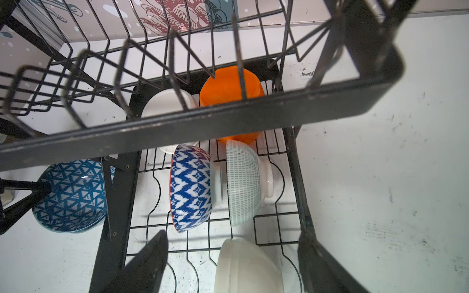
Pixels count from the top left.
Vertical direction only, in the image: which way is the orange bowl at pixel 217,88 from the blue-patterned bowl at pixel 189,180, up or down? Up
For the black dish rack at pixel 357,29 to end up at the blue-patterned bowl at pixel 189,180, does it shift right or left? Left
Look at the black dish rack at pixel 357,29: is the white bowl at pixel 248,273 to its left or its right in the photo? Left
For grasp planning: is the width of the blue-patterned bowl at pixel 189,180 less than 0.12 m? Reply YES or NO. YES
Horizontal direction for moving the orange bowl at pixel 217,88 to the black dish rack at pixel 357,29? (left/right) Right
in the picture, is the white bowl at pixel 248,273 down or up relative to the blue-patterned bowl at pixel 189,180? Down
